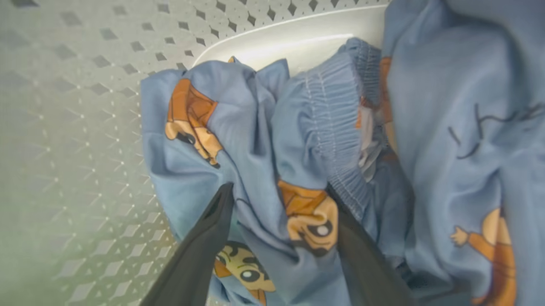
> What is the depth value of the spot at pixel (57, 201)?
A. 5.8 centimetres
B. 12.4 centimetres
B
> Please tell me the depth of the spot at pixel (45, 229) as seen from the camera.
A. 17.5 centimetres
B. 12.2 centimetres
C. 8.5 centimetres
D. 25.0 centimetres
B
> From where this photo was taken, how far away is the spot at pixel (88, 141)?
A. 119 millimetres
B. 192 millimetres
A
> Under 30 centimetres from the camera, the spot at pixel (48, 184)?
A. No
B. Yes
B
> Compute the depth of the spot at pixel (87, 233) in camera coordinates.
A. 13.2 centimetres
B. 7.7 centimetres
A
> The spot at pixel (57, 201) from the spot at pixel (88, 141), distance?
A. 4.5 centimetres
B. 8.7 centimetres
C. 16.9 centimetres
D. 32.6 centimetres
A
